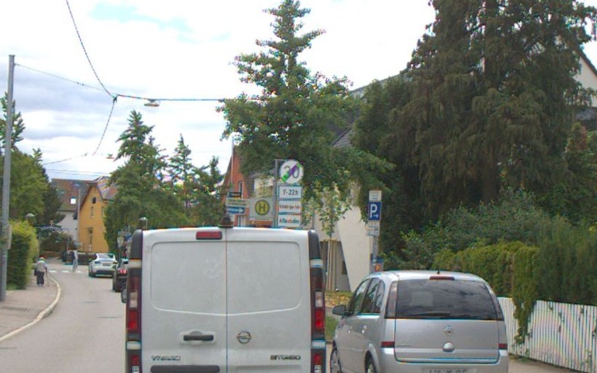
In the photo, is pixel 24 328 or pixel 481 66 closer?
pixel 24 328

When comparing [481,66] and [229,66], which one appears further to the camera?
[481,66]

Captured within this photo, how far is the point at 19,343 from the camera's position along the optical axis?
81.1 ft

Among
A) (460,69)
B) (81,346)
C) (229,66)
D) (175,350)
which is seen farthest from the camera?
(460,69)

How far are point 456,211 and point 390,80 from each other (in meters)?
4.79

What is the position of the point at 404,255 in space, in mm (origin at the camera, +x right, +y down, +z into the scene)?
(3187, 1991, 35237)

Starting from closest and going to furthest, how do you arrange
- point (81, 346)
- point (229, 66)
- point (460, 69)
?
point (81, 346)
point (229, 66)
point (460, 69)

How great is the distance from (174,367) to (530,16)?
24007 millimetres

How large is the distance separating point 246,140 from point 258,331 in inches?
748

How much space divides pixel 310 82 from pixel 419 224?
6212 millimetres

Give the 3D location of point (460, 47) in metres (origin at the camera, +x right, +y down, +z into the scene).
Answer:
(4.50, -3.68, 32.98)

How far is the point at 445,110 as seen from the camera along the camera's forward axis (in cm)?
3257

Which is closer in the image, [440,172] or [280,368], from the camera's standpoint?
[280,368]

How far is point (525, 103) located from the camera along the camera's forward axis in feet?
102

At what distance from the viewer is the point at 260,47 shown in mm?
30380

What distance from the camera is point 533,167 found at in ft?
104

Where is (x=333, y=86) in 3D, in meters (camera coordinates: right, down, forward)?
(0.92, -2.52, 31.28)

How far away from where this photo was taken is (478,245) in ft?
93.9

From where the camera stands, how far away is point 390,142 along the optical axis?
34956mm

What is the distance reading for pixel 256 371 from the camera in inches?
394

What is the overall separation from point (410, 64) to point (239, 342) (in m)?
26.5

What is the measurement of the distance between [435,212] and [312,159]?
6411 mm

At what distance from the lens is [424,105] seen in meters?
32.1
